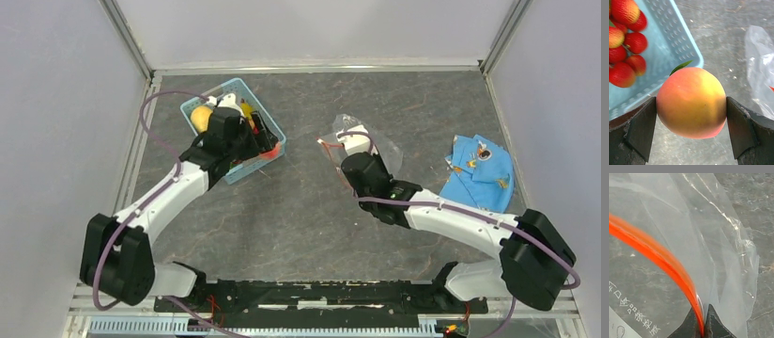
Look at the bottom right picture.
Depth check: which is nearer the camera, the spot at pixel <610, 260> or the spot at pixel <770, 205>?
spot at pixel <610, 260>
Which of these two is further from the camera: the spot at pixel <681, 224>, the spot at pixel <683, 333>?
spot at pixel <681, 224>
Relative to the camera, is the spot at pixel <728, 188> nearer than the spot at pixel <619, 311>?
No
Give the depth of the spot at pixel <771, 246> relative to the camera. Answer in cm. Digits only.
35.3
